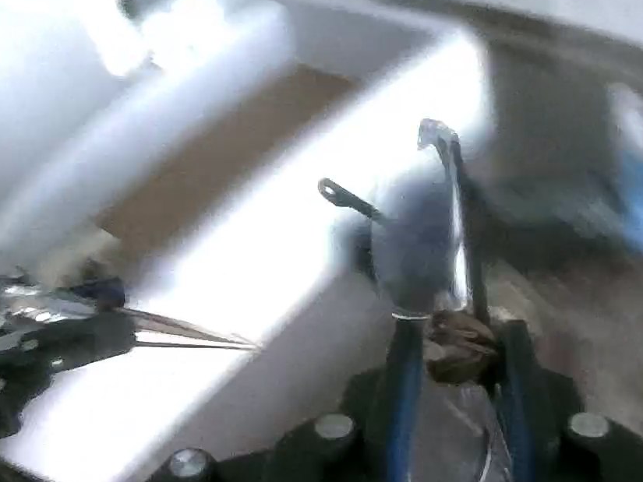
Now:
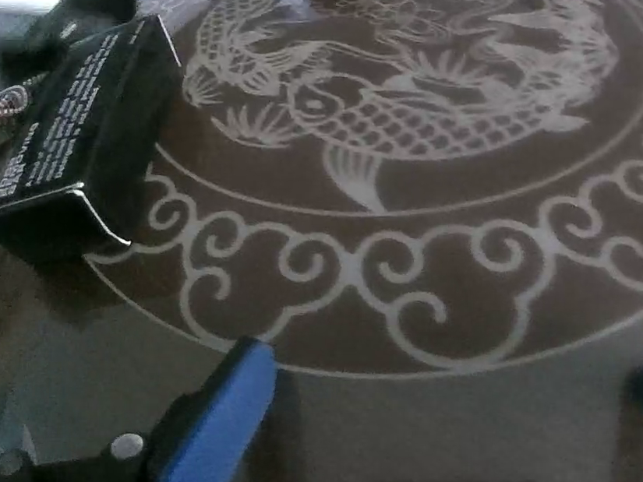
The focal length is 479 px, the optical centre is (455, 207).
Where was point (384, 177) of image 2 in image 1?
out of view
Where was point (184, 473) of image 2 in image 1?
on the gripper
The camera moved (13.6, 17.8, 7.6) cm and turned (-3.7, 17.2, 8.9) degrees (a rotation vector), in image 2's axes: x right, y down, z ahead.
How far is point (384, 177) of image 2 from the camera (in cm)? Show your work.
Match in image 1: out of view, so can't triangulate
Estimated depth ≈ 15.3 cm
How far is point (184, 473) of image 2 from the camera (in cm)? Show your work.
Match in image 1: it moves with the camera, so can't triangulate
Estimated depth ≈ 6.2 cm
